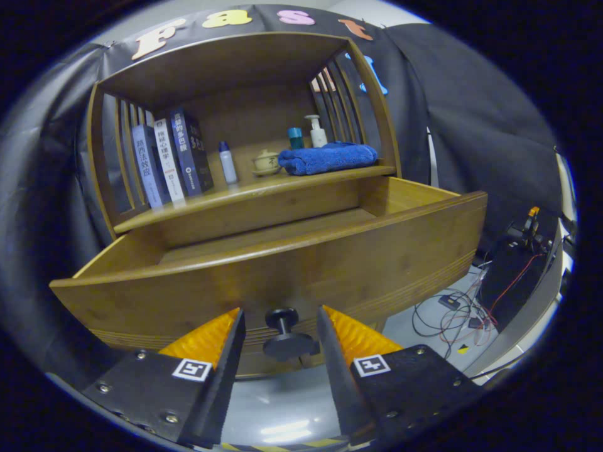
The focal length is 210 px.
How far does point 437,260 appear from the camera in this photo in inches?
6.83

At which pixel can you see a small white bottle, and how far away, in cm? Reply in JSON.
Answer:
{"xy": [227, 163], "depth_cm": 50.4}

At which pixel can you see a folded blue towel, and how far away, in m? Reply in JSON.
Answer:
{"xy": [327, 157], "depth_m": 0.358}

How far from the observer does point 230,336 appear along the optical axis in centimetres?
9.4

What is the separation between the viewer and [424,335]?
60.0cm

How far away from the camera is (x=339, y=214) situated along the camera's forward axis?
456mm

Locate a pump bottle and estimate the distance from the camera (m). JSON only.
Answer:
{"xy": [318, 132], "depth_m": 0.550}

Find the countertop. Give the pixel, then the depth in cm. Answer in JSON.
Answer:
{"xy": [250, 191], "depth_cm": 30.6}

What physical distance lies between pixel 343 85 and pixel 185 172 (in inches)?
18.71

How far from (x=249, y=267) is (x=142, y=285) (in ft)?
0.28

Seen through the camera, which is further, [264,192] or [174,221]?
[174,221]

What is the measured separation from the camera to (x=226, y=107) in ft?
1.72

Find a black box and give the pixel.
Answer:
[507,275]

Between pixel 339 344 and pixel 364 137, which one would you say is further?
pixel 364 137

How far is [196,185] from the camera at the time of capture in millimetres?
443

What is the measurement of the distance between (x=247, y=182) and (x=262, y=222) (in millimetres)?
112

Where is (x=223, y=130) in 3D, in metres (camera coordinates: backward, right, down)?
(-0.551, -0.235, -0.349)

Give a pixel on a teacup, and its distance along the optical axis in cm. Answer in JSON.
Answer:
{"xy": [267, 162], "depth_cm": 51.8}

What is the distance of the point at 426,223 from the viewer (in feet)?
0.50

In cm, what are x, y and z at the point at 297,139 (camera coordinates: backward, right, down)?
(-53.9, -0.6, -28.5)

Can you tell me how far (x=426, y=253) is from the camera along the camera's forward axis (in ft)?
0.54

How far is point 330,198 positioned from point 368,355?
0.41 meters

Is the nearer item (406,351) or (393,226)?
(406,351)
